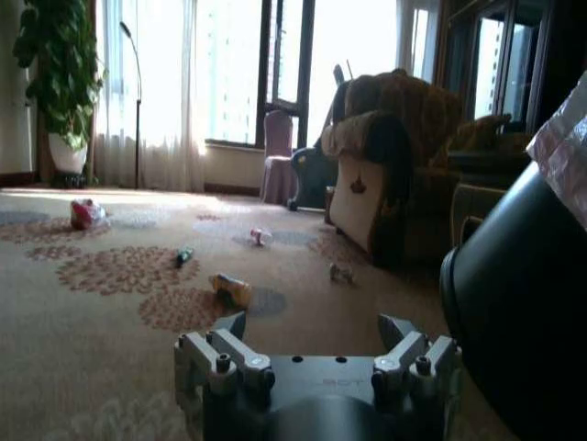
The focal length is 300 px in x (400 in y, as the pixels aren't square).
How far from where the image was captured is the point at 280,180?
11.640 feet

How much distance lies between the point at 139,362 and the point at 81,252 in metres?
0.939

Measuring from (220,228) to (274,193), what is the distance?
1.450 meters

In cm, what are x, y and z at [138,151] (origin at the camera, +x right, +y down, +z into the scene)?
(-192.8, -65.7, 362.5)

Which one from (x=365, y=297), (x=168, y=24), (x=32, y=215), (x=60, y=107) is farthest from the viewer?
(x=168, y=24)

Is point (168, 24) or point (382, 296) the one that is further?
point (168, 24)

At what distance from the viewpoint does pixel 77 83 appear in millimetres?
2875

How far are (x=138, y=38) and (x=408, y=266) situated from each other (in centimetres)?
362.2

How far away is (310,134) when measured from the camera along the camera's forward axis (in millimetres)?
4200

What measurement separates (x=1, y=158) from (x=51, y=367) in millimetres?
3038

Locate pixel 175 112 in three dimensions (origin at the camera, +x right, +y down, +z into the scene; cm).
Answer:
(-150.0, -102.3, 367.5)

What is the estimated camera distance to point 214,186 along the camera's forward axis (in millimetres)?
3931

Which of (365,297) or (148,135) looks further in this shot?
(148,135)

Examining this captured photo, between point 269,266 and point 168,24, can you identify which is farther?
point 168,24

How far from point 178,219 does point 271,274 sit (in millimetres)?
1151

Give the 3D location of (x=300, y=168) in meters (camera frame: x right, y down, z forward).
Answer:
(0.036, -0.449, 3.280)

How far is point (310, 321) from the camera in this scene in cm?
104.8

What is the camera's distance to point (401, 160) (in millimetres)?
1617

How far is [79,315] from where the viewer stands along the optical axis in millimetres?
929

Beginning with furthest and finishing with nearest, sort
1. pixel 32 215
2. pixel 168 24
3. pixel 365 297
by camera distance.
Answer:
pixel 168 24
pixel 32 215
pixel 365 297

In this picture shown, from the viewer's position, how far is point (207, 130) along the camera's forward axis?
3.976 m

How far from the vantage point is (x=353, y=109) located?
2.124 meters

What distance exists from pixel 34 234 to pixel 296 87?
126.20 inches
